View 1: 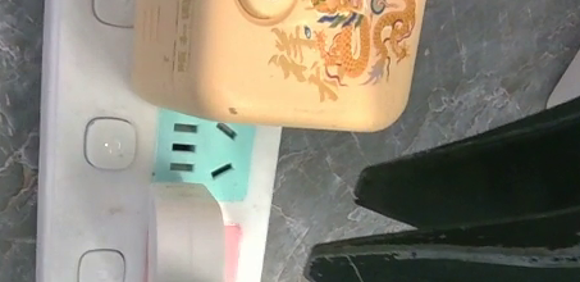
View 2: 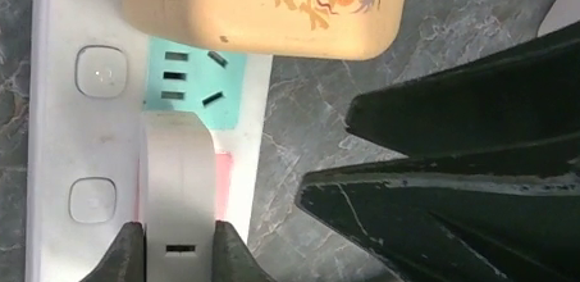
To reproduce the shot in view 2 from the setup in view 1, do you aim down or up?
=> down
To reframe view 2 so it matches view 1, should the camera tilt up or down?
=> up
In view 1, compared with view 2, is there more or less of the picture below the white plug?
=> less
